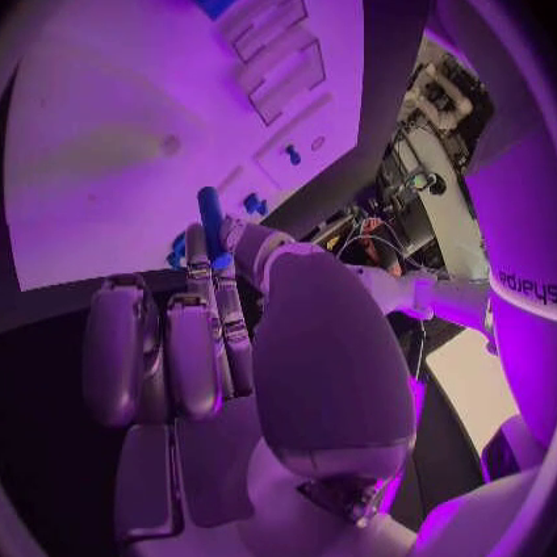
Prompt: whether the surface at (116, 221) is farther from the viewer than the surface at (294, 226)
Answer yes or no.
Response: No

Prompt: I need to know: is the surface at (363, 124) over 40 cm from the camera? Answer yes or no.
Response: No

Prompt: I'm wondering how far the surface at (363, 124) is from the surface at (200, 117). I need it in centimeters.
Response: 26.7 cm

